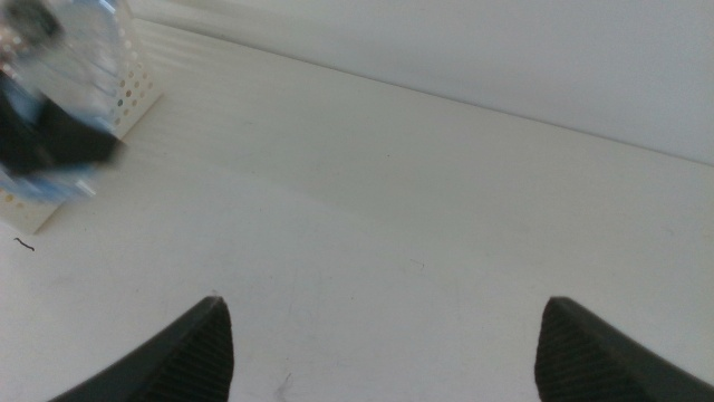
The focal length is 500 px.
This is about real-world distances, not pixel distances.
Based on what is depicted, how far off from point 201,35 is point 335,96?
239 millimetres

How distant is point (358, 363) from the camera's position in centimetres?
43.0

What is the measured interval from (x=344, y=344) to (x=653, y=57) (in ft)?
1.240

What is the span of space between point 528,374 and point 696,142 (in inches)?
11.90

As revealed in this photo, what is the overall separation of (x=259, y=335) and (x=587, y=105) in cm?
40.4

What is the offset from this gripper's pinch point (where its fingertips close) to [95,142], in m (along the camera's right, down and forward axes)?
(-0.181, -0.074, 0.226)

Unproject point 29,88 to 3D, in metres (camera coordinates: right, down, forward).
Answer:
(-0.195, -0.070, 0.308)

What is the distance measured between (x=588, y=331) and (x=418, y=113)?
0.510 metres

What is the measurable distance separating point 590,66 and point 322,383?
38.8 centimetres

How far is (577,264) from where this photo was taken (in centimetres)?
46.3

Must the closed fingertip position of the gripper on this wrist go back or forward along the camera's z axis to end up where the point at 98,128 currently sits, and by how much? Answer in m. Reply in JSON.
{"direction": "forward", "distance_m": 0.229}

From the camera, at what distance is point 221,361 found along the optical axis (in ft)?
0.365

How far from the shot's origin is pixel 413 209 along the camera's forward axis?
0.514m

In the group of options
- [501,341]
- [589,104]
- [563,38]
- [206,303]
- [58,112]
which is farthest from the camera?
[589,104]

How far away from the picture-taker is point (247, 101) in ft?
2.059

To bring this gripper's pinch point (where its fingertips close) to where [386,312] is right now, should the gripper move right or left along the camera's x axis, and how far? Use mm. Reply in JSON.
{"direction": "right", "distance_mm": 26}

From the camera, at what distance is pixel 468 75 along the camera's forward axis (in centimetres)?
56.4

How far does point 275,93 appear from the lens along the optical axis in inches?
24.84

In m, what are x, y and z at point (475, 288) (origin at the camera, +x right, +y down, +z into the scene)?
(0.114, 0.077, 0.459)

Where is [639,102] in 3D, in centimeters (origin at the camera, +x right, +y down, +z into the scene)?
(28.6, -10.0, 50.0)

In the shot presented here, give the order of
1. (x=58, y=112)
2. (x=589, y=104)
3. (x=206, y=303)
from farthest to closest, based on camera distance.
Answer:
1. (x=589, y=104)
2. (x=58, y=112)
3. (x=206, y=303)

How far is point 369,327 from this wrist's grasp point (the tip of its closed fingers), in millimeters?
337

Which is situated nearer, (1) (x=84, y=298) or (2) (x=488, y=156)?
(1) (x=84, y=298)

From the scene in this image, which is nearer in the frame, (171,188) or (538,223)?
(538,223)

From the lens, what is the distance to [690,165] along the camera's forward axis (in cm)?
51.1

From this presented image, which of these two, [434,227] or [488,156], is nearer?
[434,227]

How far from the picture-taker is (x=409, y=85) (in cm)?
61.3
